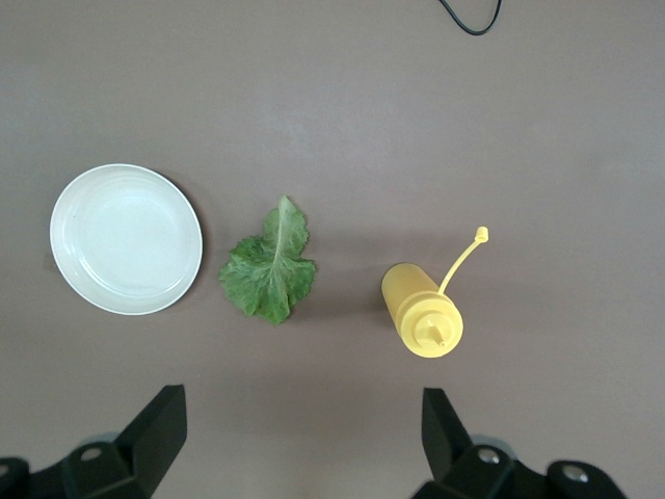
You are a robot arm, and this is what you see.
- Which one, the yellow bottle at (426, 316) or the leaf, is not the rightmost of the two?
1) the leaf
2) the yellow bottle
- 1) the leaf
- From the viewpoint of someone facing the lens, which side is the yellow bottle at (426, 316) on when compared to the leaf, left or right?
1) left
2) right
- 1) left
